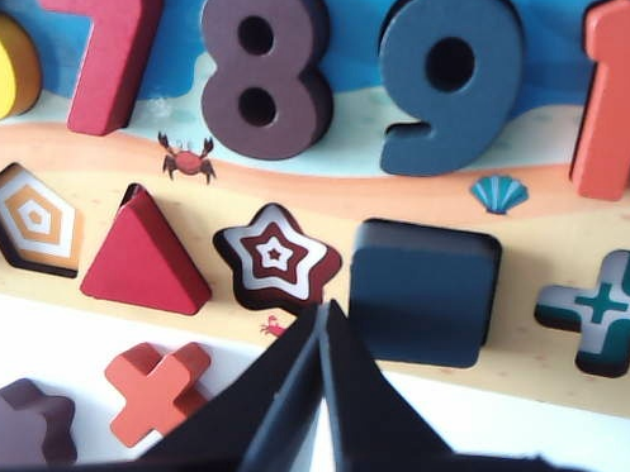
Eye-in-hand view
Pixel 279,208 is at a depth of 16.8cm.
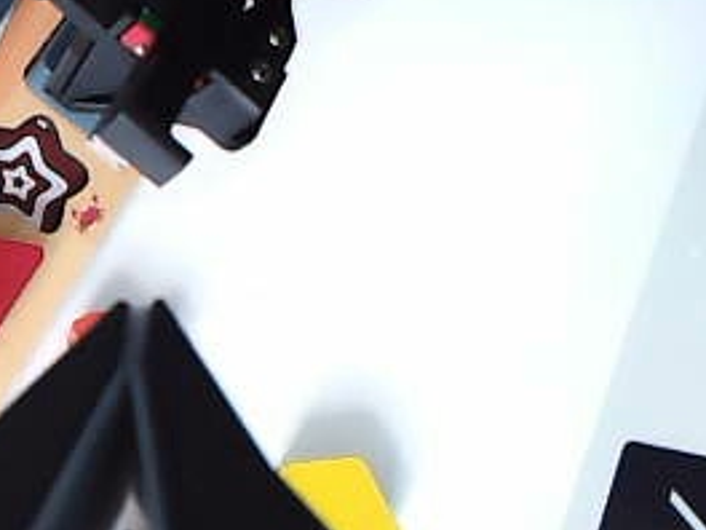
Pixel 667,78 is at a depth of 49.3cm.
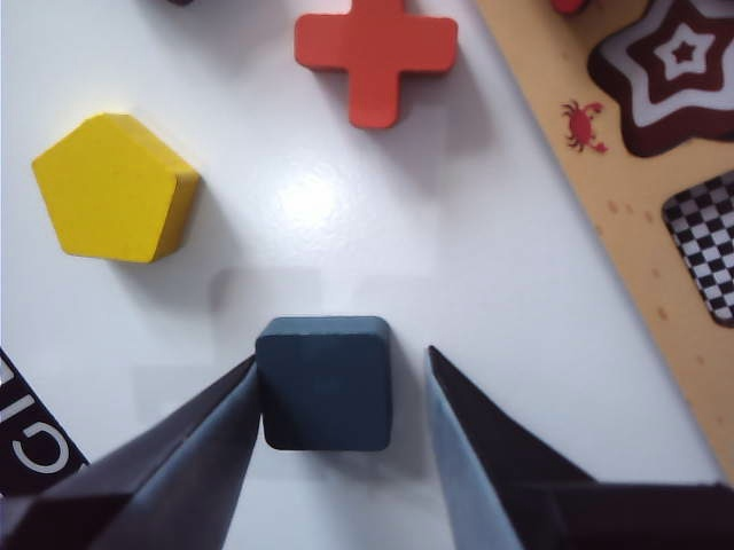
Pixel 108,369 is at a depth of 16.7cm.
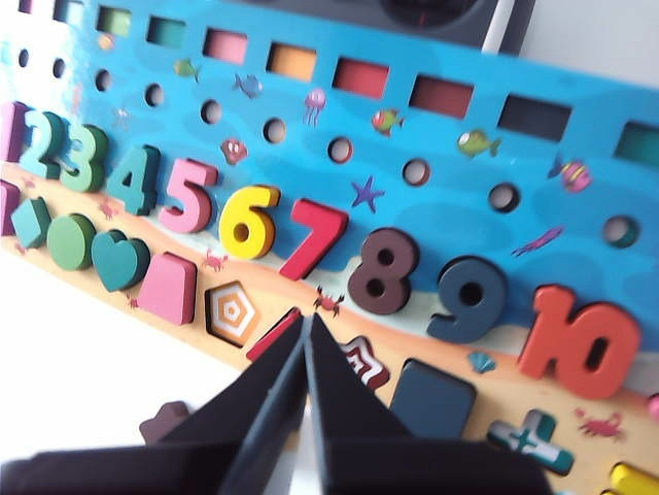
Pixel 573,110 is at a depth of 21.2cm.
